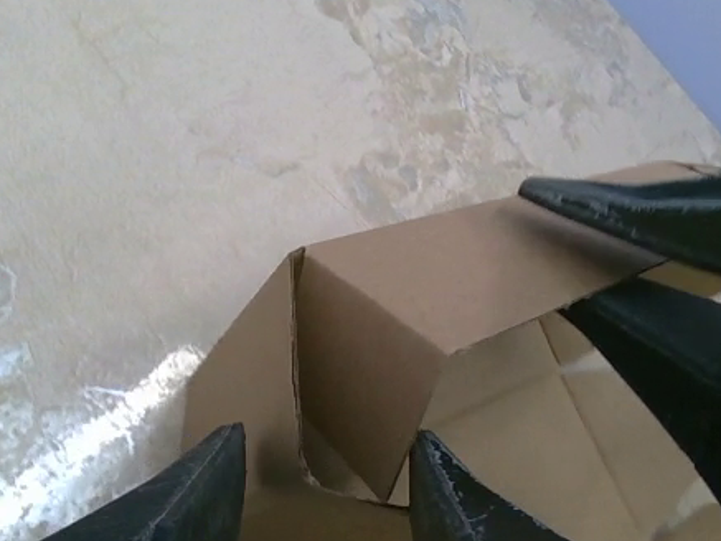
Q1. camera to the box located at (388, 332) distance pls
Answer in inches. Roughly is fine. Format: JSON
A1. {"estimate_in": 5}

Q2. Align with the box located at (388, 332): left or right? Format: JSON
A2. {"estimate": "right"}

